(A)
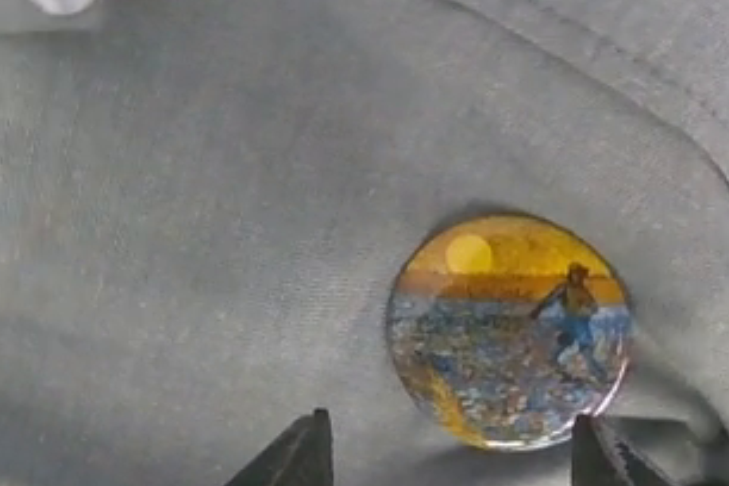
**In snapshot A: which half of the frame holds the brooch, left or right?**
Right.

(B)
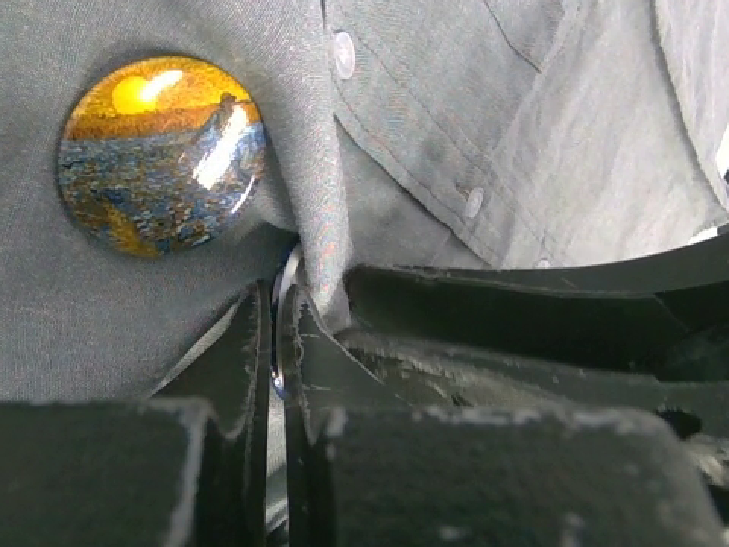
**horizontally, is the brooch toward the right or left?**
Left.

